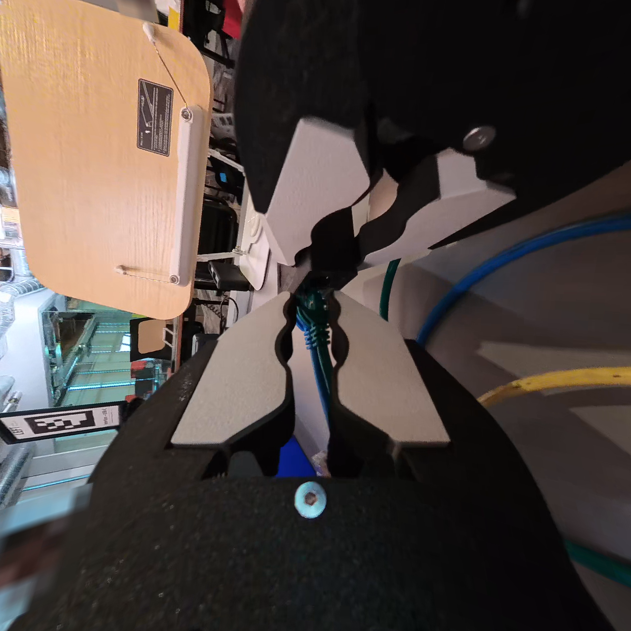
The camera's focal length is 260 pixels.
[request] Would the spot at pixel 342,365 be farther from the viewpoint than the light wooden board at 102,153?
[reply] no
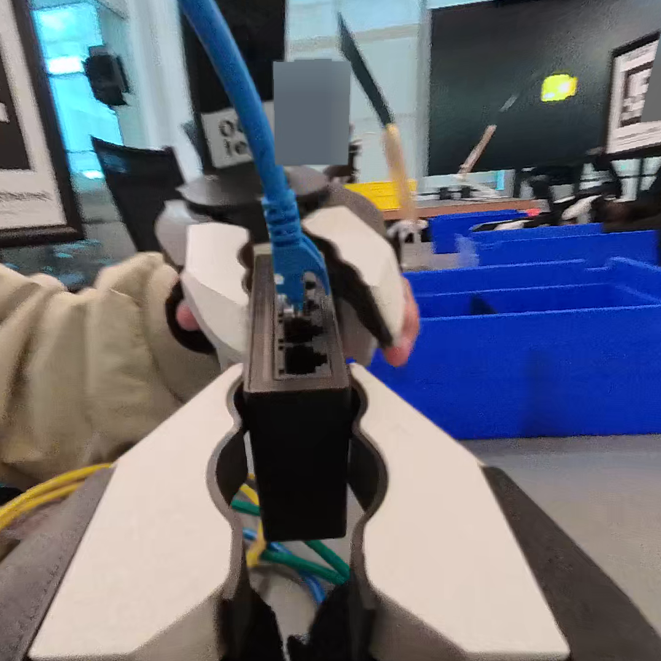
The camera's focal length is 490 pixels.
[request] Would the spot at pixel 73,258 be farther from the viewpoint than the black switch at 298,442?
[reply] yes
